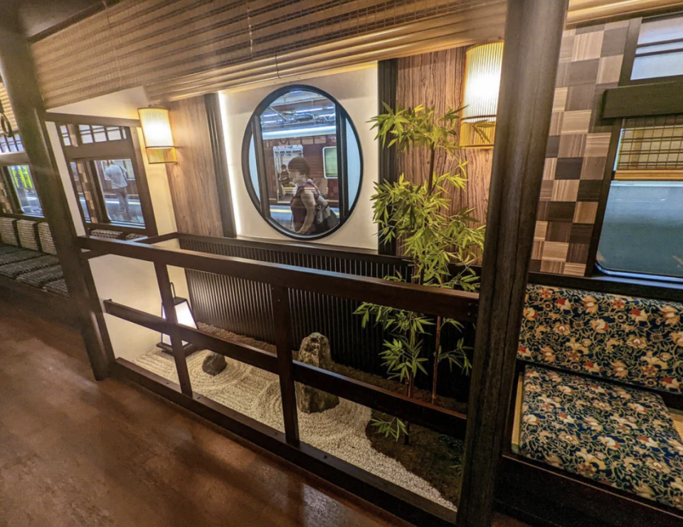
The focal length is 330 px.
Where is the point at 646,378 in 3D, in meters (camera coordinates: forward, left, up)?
(1.72, -1.61, -0.61)

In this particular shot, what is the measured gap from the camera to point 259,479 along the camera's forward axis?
162 cm

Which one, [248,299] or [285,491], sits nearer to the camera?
[285,491]

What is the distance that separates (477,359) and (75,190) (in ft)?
9.45

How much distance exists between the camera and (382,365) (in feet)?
8.74

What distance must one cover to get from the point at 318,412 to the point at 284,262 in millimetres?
1324

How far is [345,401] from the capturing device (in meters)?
2.57

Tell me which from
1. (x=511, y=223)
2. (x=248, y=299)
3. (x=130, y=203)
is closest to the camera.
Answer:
(x=511, y=223)

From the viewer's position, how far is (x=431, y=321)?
222 cm

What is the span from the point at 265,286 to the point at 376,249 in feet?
4.01

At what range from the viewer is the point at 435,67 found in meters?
1.96

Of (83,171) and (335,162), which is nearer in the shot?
(335,162)

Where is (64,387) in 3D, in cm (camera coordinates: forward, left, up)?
(238, 202, -90)

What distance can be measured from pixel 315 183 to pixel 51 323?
3219 millimetres

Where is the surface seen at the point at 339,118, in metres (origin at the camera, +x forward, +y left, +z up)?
(2.49, 0.01, 1.11)

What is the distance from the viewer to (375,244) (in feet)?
8.35

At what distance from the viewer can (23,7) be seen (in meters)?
1.59

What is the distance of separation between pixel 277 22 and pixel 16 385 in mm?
3083

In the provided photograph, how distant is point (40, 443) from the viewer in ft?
6.15

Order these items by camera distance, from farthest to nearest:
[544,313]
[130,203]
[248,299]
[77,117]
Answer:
[130,203] > [248,299] > [77,117] > [544,313]

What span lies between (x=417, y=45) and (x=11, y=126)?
495 cm

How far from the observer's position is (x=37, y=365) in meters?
2.69

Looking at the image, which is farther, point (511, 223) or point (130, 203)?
point (130, 203)
